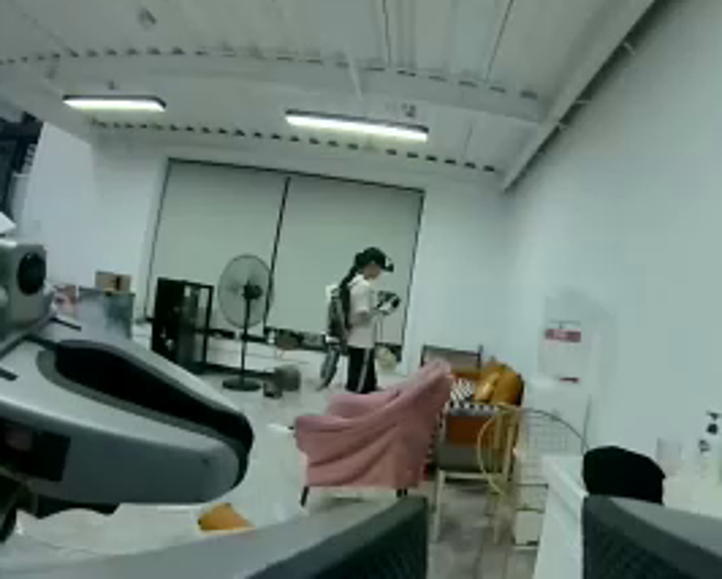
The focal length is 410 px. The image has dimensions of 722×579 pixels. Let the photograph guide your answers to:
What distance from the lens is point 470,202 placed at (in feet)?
14.241

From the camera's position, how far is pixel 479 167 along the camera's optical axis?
4352mm

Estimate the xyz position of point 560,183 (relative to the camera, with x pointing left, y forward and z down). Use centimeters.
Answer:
(-143.4, 272.6, -80.8)

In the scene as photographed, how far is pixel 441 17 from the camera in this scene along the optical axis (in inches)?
88.83

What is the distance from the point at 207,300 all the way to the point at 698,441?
4785 millimetres

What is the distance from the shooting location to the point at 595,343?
69.85 inches

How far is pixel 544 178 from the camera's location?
321.4 cm

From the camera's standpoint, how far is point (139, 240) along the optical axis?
5.012 meters

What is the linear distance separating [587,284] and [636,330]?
0.628 m

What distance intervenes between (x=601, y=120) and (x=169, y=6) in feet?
9.867

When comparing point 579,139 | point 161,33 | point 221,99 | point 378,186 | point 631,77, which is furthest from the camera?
point 378,186

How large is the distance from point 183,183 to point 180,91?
1.288 metres

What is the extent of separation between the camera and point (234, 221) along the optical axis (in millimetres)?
4836

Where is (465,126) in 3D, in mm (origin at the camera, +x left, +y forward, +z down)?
(-912, 3609, -1538)

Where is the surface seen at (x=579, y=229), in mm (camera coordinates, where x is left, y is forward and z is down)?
(-1312, 2242, -381)

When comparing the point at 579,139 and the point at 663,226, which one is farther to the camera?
the point at 579,139

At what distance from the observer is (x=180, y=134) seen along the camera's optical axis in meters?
5.010

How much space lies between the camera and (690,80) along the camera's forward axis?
117.1 centimetres

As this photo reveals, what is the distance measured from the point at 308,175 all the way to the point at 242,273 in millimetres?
1294

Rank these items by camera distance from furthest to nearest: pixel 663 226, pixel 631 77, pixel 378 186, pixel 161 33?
pixel 378 186
pixel 161 33
pixel 631 77
pixel 663 226

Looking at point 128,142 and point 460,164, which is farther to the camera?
point 128,142

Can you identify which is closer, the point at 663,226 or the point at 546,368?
the point at 663,226

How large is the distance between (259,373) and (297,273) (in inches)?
47.14
